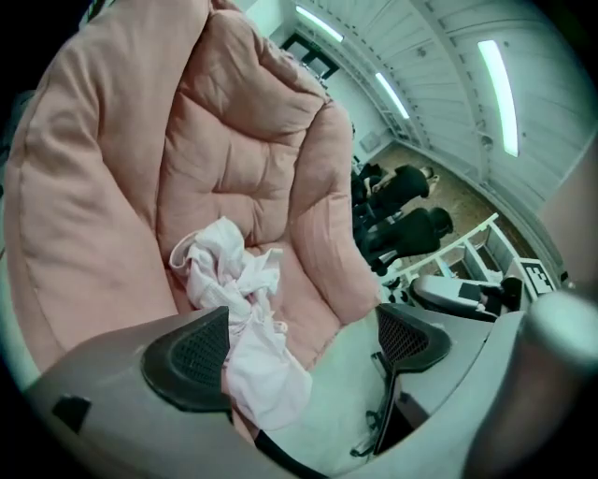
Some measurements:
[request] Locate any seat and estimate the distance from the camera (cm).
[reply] x=234, y=140, 24.0 cm
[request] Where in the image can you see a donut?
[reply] I can't see the donut here.
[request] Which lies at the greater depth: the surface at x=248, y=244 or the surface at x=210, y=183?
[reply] Checking the surface at x=248, y=244 against the surface at x=210, y=183, the farther from the camera turns out to be the surface at x=248, y=244.
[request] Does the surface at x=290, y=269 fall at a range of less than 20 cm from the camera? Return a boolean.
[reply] false
